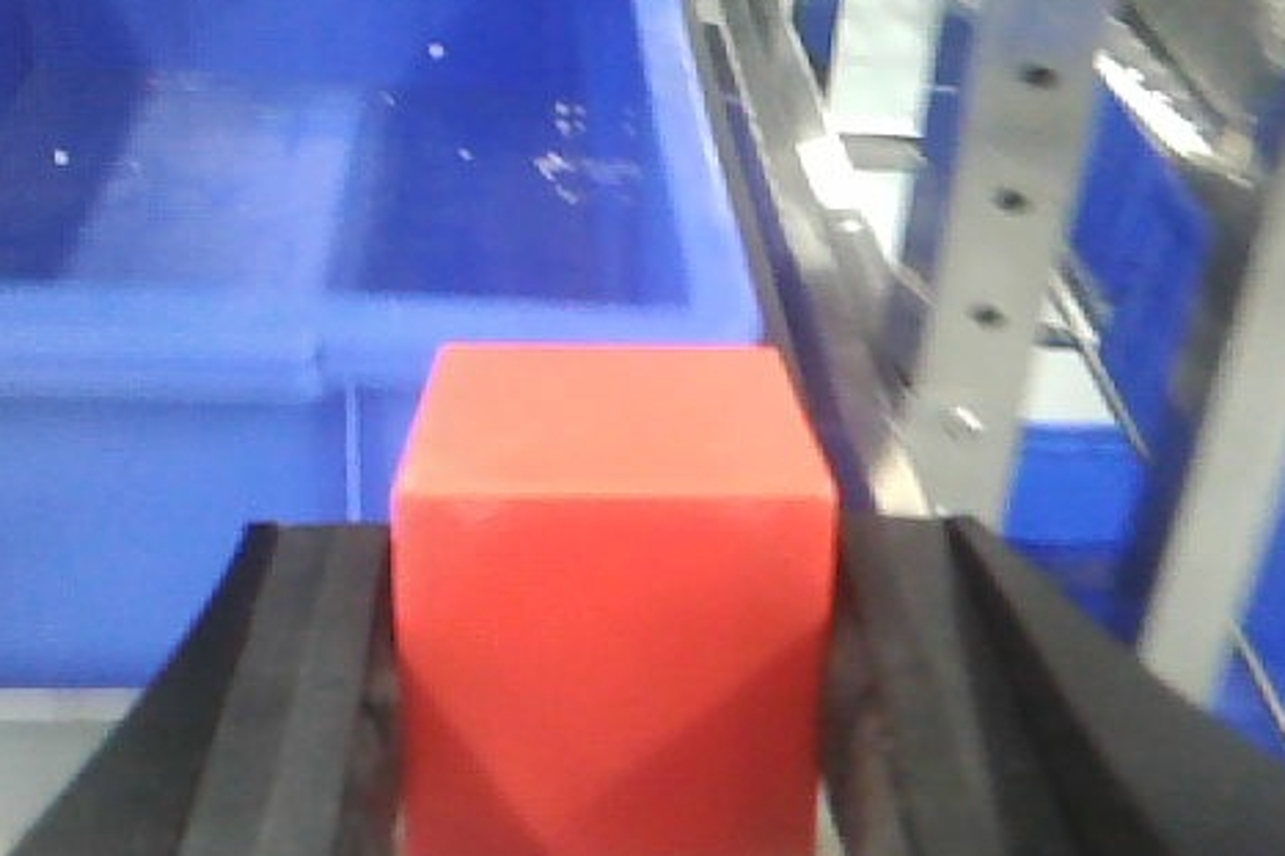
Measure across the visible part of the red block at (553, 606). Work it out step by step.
Actual size ≈ 3.2 cm
Endpoints: (394, 606), (829, 606)
Apparent size = 829 − 394 = 435 px
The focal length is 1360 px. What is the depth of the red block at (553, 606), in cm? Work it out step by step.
Distance from the camera = focal length × actual size / apparent size = 1360 × 3.2 / 435 = 10.0 cm
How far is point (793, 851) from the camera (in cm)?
10.8
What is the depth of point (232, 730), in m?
0.083
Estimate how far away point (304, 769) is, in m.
0.079
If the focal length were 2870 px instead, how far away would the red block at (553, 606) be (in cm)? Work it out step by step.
Distance from the camera = focal length × actual size / apparent size = 2870 × 3.2 / 435 = 21.1 cm
